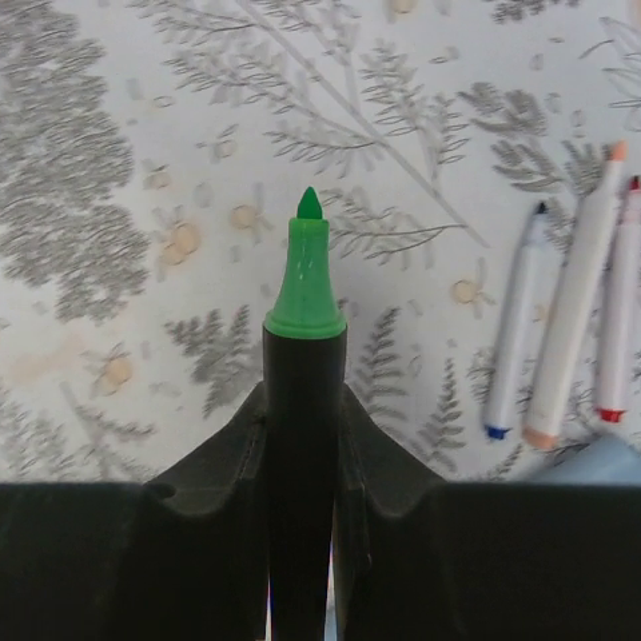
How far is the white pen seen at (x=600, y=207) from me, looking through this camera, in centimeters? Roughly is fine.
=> ~18 centimeters
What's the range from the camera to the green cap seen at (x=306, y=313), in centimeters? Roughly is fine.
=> ~10 centimeters
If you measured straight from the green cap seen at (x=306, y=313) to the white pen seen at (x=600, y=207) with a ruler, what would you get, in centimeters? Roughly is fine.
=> ~14 centimeters
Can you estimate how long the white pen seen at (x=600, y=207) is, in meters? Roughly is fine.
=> ~0.11 meters
